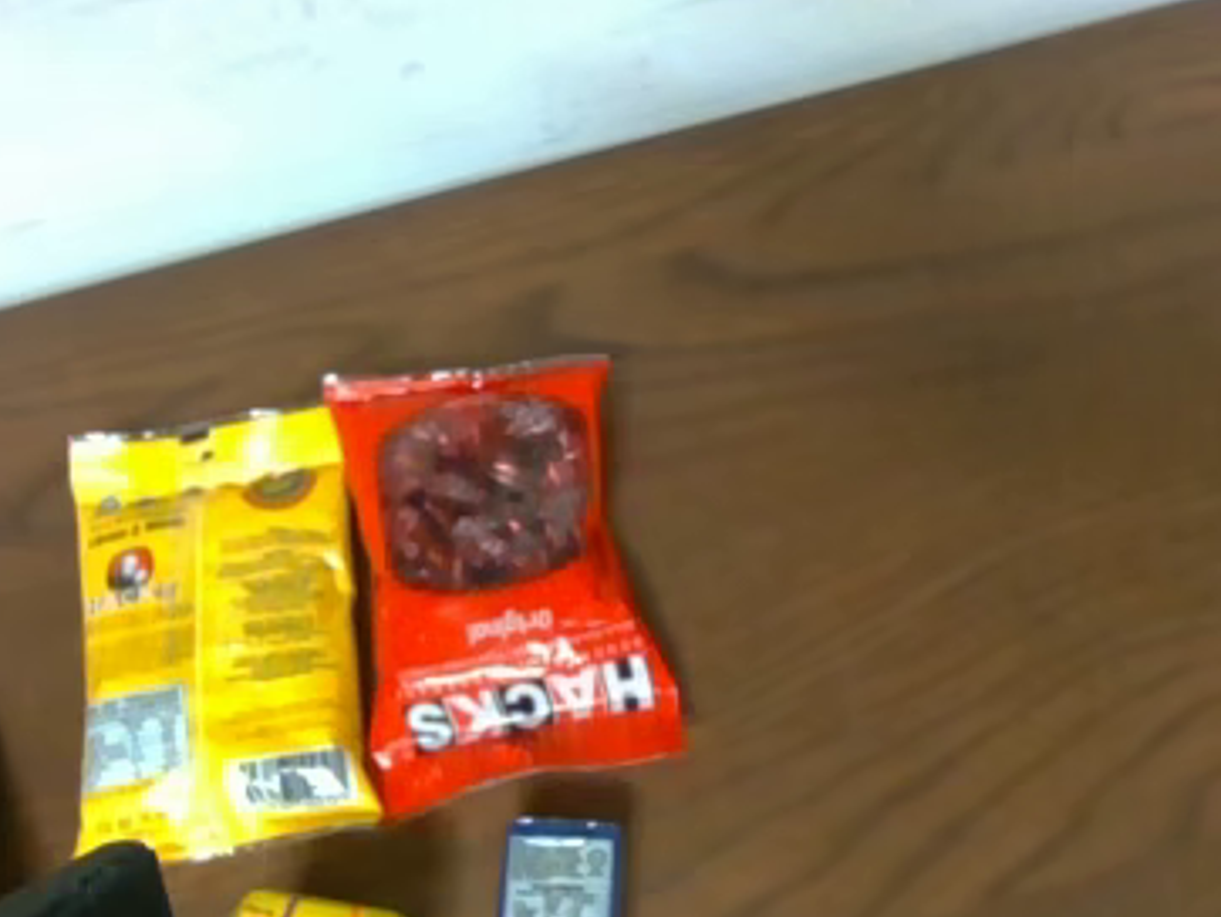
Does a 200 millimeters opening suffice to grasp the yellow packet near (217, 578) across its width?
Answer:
yep
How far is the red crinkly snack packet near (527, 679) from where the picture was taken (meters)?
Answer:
approximately 0.387 meters
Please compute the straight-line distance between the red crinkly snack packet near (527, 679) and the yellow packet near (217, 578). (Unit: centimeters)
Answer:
approximately 12.2 centimeters
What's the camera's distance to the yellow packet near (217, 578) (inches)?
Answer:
approximately 15.8 inches
